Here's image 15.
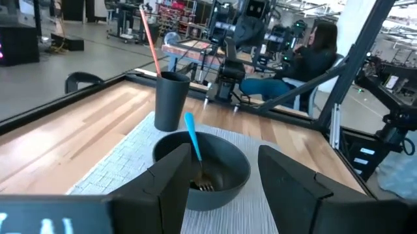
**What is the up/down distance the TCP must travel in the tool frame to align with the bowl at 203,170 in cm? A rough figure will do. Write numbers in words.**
down by sixteen centimetres

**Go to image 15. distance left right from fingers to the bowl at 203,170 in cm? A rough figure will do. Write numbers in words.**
left by two centimetres

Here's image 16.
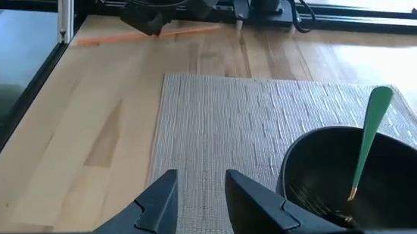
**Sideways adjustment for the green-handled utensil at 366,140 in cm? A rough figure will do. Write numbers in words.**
right by sixteen centimetres

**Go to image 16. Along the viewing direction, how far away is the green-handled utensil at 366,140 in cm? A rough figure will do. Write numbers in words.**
twenty-two centimetres

